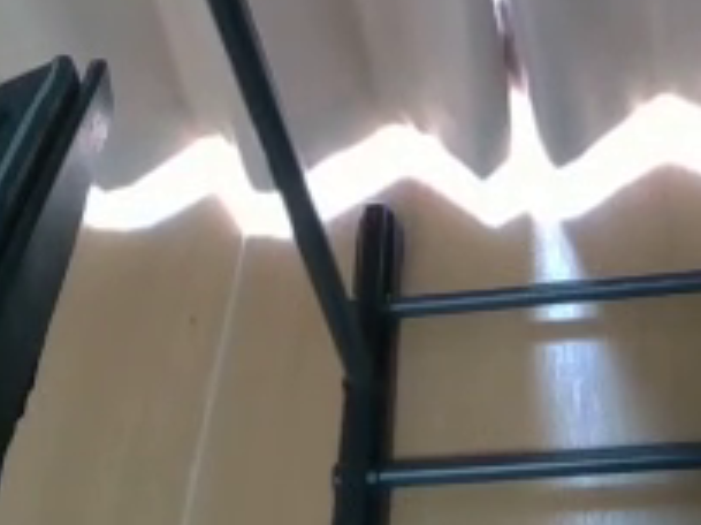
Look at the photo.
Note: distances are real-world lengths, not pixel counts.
1. Between the spot at pixel column 644, row 43 and the spot at pixel column 464, row 205, what's the distance? Reply in plain English.
distance from the spot at pixel column 644, row 43 to the spot at pixel column 464, row 205 is roughly 23.9 centimetres
2. Between the spot at pixel column 205, row 267 and the spot at pixel column 385, row 50, what's the distance? Reply in plain English.
distance from the spot at pixel column 205, row 267 to the spot at pixel column 385, row 50 is roughly 28.9 centimetres
3. Between the spot at pixel column 222, row 436 and the spot at pixel column 488, row 174, what's the distance? Reply in plain English.
distance from the spot at pixel column 222, row 436 to the spot at pixel column 488, row 174 is roughly 35.4 centimetres
4. Find the distance between the spot at pixel column 633, row 84 and the camera. Reply in plain English.
By my estimate, the spot at pixel column 633, row 84 is 105.6 centimetres from the camera.
5. How far does the camera sit from the spot at pixel column 488, row 174? Reply in plain English.
The z-distance from the camera to the spot at pixel column 488, row 174 is 111.7 centimetres.
